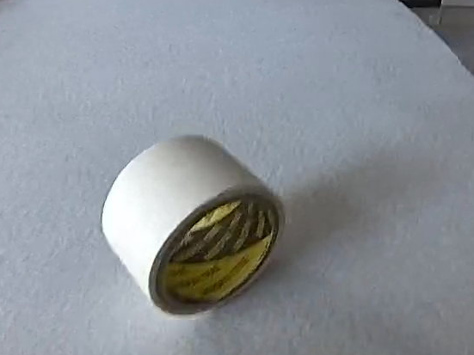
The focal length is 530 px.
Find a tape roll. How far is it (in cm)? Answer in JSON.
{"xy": [191, 223], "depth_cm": 13.7}
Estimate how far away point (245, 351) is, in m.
0.160
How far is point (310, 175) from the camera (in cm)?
21.2
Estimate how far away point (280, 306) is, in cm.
17.1
